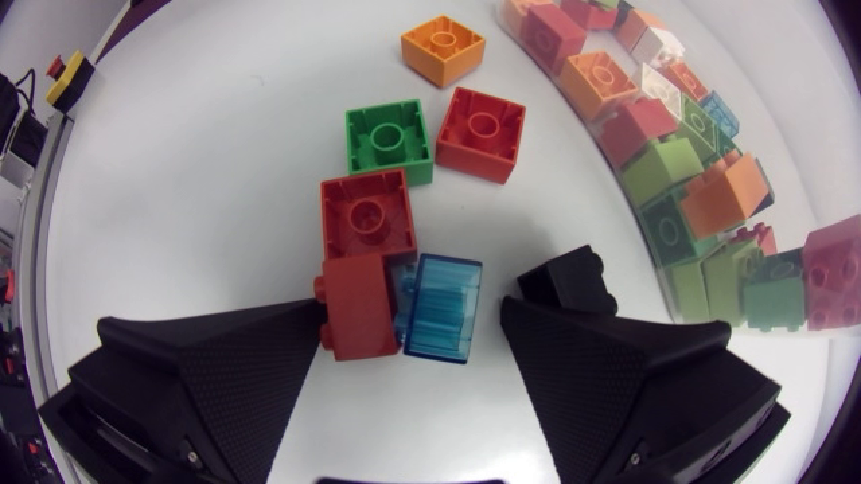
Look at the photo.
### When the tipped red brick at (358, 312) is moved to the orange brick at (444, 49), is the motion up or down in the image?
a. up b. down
a.

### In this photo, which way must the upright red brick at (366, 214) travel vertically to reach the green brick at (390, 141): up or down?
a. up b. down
a.

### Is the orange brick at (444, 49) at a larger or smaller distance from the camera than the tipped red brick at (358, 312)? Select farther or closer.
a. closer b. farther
b.

